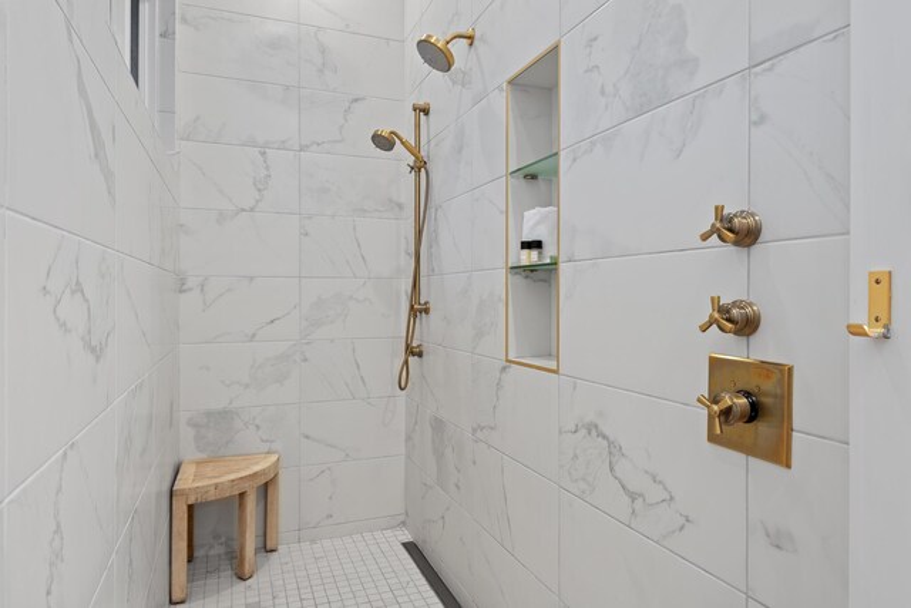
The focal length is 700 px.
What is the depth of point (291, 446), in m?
2.522
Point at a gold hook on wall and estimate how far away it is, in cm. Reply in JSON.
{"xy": [877, 308], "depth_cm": 84.0}
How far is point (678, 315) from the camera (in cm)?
115.7
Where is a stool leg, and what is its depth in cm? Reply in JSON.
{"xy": [246, 534], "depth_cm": 222.1}
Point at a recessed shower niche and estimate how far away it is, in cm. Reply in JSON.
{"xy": [534, 215], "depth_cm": 162.0}
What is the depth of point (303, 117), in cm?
252.0
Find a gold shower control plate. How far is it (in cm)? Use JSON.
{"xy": [769, 406], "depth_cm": 100.4}
